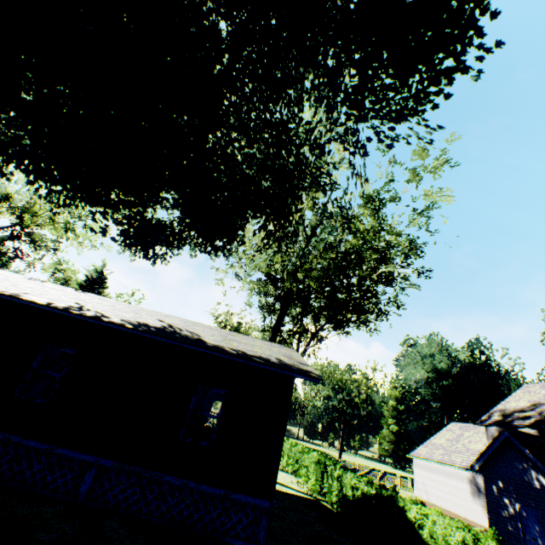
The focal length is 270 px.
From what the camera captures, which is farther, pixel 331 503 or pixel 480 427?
pixel 480 427

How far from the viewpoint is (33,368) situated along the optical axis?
8.39 metres

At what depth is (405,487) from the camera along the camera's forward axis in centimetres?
3091

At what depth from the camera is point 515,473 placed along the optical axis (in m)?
14.7

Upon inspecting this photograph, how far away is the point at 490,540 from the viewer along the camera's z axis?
6.26 metres

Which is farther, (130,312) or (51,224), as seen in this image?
(51,224)

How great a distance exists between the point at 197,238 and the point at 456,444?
32.0m

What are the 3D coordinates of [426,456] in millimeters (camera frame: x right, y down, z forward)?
(15723, 18859, 27875)

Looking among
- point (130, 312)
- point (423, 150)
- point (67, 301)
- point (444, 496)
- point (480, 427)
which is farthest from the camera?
point (480, 427)

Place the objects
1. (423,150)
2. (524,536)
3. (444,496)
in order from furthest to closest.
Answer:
(444,496) → (423,150) → (524,536)

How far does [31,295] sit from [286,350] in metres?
10.0

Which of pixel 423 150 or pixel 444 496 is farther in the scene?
pixel 444 496

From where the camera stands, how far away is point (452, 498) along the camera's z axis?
933 inches

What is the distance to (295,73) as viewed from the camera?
11.0 meters

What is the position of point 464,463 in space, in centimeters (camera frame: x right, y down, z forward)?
(1663, 1655, 2359)

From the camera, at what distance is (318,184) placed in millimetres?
13453

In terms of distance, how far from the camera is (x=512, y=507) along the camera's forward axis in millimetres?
14391

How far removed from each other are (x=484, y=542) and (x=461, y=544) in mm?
530

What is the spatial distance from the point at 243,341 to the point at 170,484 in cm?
555

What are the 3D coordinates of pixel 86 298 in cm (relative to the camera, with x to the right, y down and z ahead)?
(-829, 116, 1214)

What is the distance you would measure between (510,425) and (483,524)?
7897 mm

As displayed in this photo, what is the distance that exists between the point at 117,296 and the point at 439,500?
192 ft

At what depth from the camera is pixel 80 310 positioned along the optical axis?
339 inches
